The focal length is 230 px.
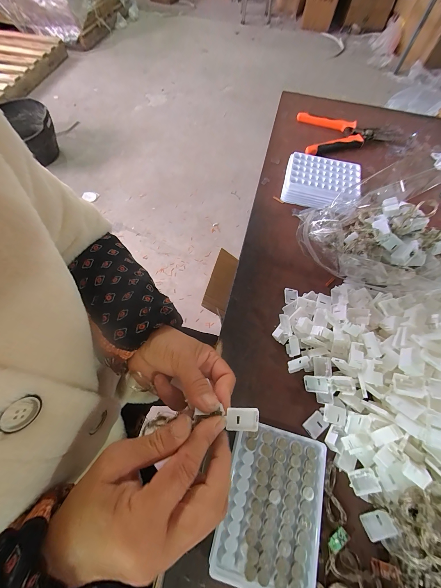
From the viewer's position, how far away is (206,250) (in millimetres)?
1242

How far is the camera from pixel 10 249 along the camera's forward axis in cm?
15.4

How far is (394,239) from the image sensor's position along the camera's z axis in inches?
12.63

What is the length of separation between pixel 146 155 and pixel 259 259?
58.34 inches

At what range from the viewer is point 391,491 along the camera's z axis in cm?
22.6

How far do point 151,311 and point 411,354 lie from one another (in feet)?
0.891

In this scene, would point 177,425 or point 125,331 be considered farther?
point 125,331

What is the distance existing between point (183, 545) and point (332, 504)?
0.618 feet

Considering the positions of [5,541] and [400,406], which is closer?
[5,541]

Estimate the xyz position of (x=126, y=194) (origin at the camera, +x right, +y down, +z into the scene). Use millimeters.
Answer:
(-578, -610, 1427)

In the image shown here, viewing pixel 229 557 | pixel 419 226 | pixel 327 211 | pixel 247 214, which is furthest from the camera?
pixel 247 214

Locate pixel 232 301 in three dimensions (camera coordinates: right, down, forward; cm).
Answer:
(1.8, 1.1, 34.2)

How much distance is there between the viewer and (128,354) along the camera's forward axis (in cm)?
23.5

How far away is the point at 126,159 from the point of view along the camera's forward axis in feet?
4.868

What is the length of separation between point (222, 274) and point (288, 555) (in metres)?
0.787

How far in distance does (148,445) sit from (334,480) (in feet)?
0.706

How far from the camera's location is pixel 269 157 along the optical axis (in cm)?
47.0

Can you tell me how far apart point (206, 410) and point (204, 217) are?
127.7 centimetres

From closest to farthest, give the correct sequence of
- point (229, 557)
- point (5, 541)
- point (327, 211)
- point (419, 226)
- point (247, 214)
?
point (5, 541), point (229, 557), point (419, 226), point (327, 211), point (247, 214)

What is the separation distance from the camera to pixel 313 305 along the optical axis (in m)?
0.326

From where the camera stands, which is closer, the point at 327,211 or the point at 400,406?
the point at 400,406

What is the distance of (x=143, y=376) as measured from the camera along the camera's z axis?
23.7 centimetres

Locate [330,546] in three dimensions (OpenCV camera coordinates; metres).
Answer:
(0.109, 0.249, 0.229)
